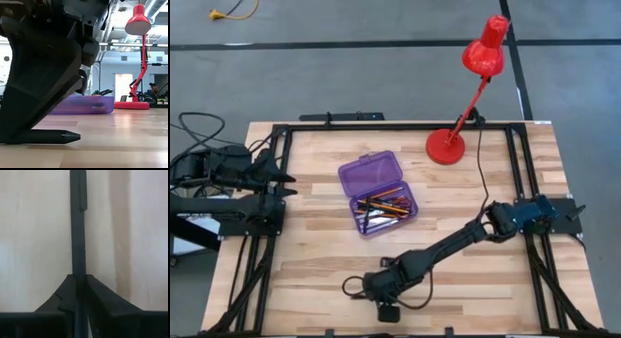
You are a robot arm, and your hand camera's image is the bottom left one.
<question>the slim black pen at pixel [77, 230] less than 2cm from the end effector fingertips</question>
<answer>Nope</answer>
